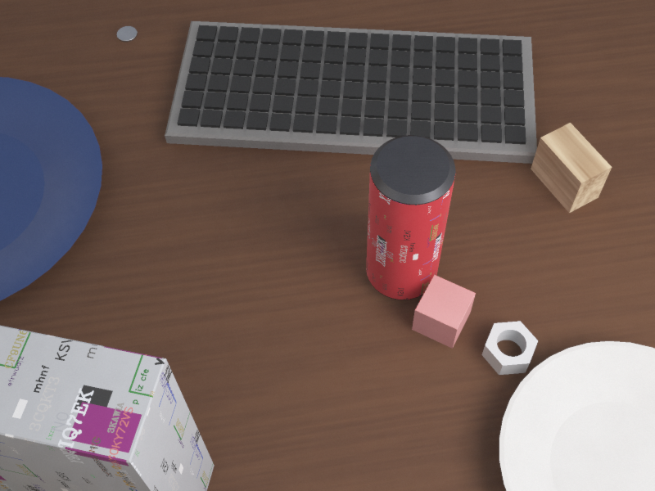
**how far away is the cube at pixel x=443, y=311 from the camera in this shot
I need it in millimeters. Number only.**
590

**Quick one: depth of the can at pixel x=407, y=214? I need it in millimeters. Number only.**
529

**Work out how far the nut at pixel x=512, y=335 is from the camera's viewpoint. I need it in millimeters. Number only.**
605

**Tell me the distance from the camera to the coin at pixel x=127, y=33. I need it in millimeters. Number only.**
773

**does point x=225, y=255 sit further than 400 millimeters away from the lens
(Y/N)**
Y

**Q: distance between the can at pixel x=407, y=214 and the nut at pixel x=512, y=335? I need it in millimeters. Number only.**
138

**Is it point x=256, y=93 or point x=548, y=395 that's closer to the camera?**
point x=548, y=395

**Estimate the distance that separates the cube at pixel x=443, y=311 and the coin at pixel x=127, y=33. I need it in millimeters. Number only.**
396

